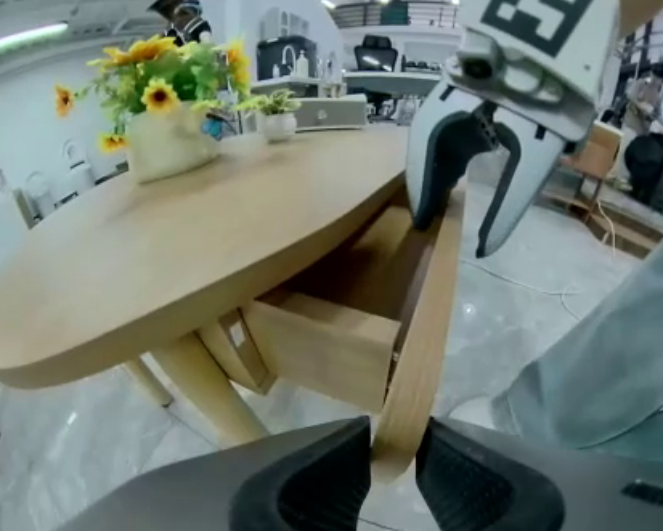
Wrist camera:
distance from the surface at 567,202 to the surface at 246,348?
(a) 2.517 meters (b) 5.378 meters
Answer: a
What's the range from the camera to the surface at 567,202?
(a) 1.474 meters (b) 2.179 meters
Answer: a
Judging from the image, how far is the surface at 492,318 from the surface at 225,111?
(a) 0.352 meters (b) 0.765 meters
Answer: b
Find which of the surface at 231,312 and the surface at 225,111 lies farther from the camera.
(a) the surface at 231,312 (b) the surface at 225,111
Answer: b
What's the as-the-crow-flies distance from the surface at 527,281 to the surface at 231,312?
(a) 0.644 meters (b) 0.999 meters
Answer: b
